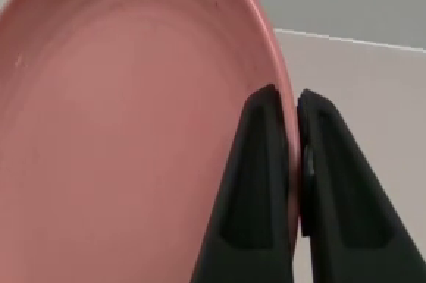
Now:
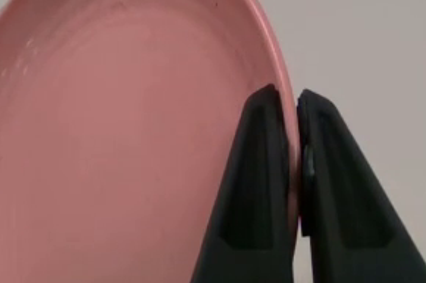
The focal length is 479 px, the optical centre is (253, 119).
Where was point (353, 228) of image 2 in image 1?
on the gripper
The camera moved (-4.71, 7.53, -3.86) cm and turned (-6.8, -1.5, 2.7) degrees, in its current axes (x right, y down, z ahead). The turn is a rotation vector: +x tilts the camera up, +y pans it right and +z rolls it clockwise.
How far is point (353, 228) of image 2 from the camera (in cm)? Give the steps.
Match in image 1: it moves with the camera, so can't triangulate
Depth ~ 8.6 cm
